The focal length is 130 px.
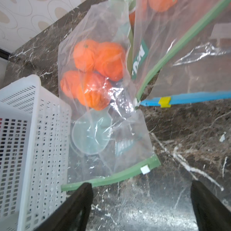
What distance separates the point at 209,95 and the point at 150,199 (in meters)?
0.19

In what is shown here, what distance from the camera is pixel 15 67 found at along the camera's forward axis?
68.4 centimetres

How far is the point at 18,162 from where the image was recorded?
17.91 inches

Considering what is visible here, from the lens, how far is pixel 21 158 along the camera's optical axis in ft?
1.50

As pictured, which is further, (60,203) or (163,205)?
(60,203)

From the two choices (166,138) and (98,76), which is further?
(98,76)

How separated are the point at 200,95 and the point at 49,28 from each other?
61.4cm

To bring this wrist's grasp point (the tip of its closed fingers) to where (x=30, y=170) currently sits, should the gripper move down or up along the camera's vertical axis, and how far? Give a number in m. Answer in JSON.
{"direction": "down", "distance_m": 0.036}

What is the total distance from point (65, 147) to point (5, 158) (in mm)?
213

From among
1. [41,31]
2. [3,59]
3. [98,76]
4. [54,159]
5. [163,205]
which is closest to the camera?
[163,205]

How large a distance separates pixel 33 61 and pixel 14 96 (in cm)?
25.5

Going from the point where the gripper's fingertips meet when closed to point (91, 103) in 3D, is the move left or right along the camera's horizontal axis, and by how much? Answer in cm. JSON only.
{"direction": "left", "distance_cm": 6.6}

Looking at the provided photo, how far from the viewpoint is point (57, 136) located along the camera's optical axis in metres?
0.32

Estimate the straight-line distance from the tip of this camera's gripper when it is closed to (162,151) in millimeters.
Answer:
141

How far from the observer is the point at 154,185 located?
0.22 m

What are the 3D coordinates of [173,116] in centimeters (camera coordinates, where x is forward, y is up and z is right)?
(21.7, -0.1, 10.4)

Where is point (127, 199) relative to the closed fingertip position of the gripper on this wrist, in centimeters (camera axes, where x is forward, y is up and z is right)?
(15.0, -9.7, 0.5)

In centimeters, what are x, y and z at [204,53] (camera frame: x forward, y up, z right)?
(20.1, 10.3, 15.7)

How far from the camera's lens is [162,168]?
0.702 feet

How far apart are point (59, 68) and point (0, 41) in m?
0.52

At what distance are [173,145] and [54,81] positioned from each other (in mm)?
419

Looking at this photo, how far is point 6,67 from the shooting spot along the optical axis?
2.456ft

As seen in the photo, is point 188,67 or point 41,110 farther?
point 41,110

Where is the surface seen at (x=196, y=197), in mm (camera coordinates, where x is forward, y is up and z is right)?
(78, -52, 55)

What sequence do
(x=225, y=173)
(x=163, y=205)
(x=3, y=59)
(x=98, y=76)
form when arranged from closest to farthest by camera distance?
(x=225, y=173) → (x=163, y=205) → (x=98, y=76) → (x=3, y=59)

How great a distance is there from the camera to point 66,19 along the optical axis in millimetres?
507

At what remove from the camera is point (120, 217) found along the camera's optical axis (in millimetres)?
246
